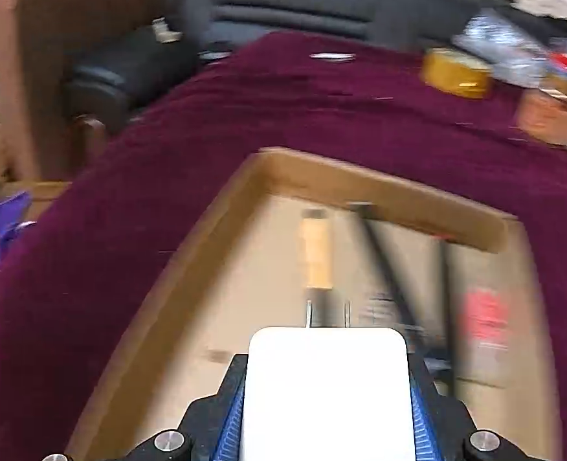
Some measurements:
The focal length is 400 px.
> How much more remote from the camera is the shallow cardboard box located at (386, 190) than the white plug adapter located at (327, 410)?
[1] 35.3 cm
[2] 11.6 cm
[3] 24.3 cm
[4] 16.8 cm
4
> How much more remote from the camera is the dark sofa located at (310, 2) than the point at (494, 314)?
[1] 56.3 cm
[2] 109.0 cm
2
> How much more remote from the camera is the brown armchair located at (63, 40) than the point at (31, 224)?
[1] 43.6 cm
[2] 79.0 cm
2
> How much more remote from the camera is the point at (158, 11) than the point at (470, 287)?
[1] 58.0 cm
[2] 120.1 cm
2
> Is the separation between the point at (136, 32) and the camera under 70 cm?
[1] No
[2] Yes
1
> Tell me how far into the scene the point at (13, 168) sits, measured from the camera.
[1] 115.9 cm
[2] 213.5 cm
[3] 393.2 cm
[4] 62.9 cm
1
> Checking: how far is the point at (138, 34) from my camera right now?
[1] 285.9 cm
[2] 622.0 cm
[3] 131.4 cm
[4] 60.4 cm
3
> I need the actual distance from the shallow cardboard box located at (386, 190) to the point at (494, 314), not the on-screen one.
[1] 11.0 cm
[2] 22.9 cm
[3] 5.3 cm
1
